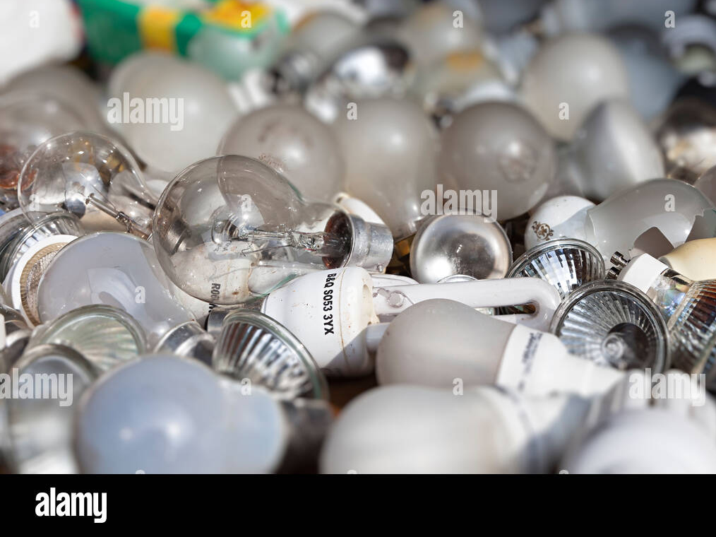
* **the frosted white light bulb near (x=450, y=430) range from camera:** 18.6 inches
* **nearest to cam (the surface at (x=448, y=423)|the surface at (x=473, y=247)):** the surface at (x=448, y=423)
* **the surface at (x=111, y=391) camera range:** 18.5 inches
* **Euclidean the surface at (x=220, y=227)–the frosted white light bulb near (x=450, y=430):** 6.9 inches
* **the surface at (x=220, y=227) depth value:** 23.1 inches
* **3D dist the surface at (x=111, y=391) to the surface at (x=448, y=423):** 5.0 inches
